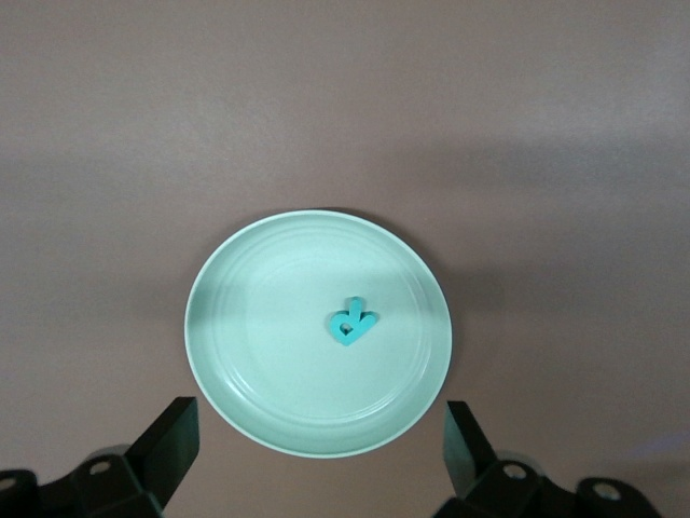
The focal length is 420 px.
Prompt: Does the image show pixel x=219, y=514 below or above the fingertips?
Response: Pixel x=219, y=514 appears below the fingertips in the image.

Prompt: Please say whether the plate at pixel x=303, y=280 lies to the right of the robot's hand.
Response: no

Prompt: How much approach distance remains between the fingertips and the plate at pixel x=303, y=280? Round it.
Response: Close to 16 cm.

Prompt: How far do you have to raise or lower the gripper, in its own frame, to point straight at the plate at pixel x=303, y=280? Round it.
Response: Shift 4 cm up.

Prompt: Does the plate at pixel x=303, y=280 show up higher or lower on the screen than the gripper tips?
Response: The plate at pixel x=303, y=280 is higher in the image.

